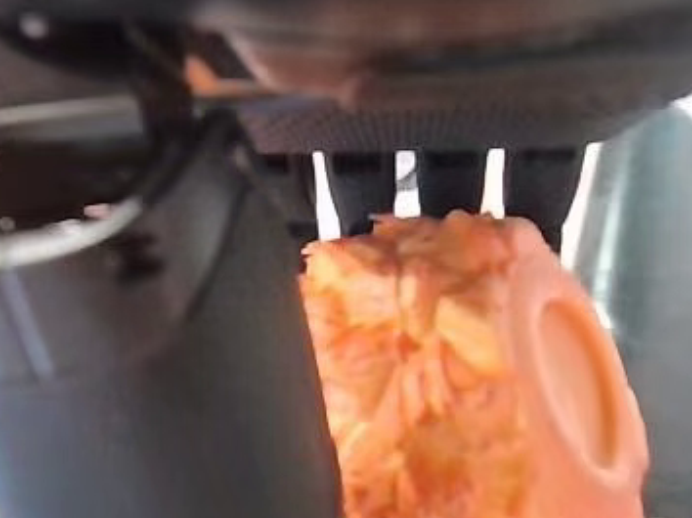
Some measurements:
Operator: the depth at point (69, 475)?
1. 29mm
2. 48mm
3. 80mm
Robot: 2.
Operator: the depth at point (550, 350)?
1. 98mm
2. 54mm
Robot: 1.
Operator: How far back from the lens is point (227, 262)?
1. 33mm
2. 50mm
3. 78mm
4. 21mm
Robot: 2.
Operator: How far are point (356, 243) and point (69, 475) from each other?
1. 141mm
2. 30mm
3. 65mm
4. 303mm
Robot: 3.
